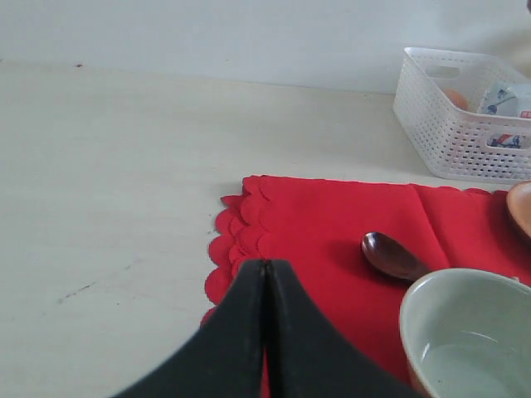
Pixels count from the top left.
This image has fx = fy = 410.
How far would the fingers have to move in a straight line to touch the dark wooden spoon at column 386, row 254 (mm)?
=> 259 mm
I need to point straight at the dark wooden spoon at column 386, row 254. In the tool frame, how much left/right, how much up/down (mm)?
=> 104 mm right, then 113 mm down
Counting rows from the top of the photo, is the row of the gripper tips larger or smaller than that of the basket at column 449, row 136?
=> larger
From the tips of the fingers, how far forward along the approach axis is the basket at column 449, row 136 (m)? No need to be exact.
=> 0.35 m
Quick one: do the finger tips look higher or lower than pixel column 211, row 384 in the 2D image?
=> higher
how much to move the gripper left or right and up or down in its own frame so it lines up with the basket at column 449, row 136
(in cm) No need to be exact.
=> 20 cm right, then 4 cm down
